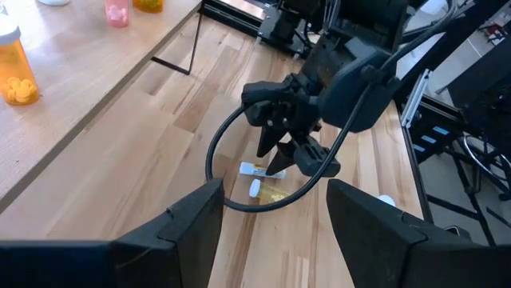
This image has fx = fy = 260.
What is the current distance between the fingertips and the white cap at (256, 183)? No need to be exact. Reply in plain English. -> Roughly 0.29 m.
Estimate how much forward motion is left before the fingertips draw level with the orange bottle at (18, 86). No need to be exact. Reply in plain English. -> 0.10 m in the pointing direction.
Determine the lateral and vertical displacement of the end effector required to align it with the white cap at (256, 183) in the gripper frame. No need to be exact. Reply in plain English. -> The sideways and vertical offset from the gripper's axis to the white cap at (256, 183) is 0.01 m to the left and 0.13 m down.
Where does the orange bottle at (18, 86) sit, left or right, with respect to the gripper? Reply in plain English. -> I'm going with left.
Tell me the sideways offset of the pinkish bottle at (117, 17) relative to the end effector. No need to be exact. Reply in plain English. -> It's 0.17 m to the left.
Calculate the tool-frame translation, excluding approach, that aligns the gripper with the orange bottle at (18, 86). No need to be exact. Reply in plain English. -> Move the gripper 0.19 m to the left and 0.03 m up.
